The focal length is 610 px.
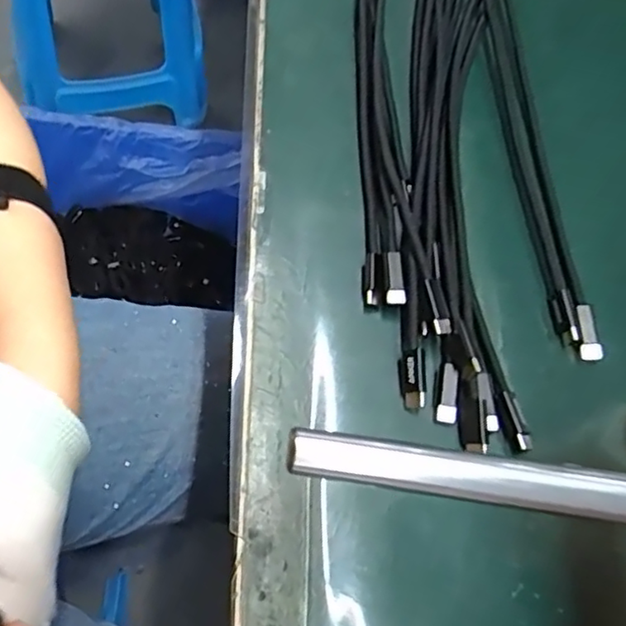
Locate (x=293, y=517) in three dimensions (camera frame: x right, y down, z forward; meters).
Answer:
(-0.011, 0.086, 0.253)

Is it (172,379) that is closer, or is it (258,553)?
(258,553)

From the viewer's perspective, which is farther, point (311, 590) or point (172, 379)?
point (172, 379)

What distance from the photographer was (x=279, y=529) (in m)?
0.250

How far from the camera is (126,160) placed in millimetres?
965

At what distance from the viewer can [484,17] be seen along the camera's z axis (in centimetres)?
39.5

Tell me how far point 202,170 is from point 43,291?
2.573 feet

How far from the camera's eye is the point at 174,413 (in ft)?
1.497

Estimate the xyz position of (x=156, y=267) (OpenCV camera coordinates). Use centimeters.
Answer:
(-29.1, -7.9, 107.0)

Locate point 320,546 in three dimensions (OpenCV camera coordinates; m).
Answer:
(0.000, 0.097, 0.252)

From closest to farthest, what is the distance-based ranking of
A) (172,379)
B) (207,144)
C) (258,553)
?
(258,553), (172,379), (207,144)

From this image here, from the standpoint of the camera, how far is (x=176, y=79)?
1.148m

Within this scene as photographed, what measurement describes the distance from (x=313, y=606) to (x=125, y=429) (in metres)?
0.244

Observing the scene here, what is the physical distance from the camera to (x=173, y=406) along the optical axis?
1.496 ft

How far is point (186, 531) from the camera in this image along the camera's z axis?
2.115ft

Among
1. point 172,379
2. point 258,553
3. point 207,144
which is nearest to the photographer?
point 258,553

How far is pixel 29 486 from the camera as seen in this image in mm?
172

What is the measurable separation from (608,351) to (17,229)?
267mm

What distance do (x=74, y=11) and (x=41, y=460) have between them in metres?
1.390

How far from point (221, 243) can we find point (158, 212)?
129mm

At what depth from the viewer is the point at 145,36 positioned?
4.356 feet

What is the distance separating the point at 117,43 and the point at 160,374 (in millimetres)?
1131
